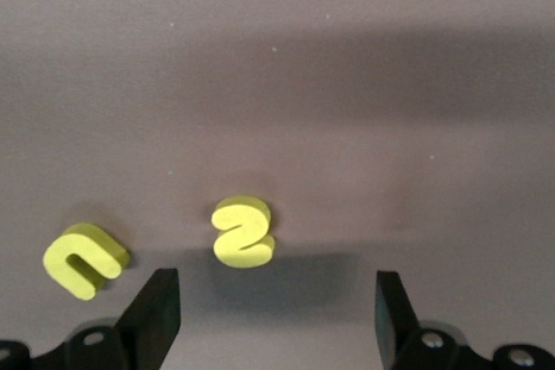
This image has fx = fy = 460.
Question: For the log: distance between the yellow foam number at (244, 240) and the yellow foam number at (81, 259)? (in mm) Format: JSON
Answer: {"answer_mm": 63}

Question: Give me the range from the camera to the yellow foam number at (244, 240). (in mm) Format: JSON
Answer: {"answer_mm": 158}

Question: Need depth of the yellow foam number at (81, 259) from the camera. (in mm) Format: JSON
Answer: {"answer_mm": 168}

